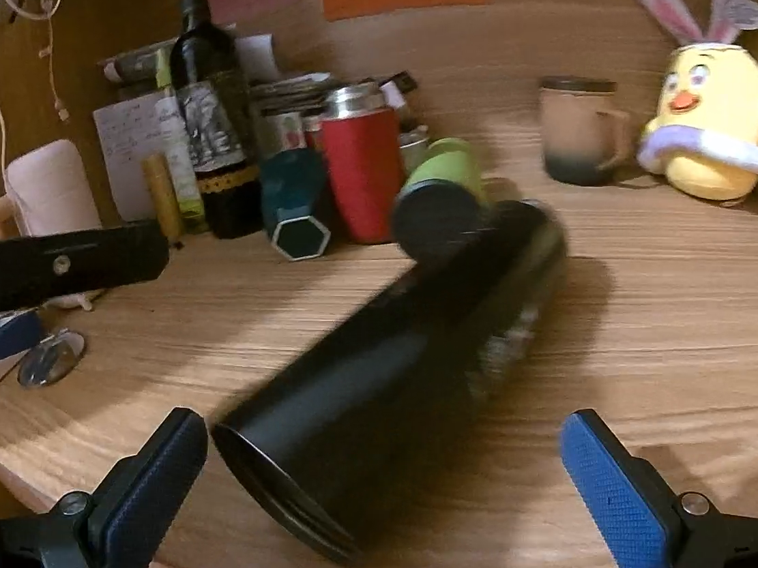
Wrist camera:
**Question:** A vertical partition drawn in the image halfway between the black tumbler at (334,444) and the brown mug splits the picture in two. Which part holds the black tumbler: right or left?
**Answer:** left

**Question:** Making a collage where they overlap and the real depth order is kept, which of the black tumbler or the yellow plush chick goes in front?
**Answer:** the black tumbler

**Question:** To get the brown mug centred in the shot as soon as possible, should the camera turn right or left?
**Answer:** right

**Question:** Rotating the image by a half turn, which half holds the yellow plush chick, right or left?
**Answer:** left

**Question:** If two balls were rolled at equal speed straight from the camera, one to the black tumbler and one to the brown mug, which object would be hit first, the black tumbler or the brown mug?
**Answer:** the black tumbler

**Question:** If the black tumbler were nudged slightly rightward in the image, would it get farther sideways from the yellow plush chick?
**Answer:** no

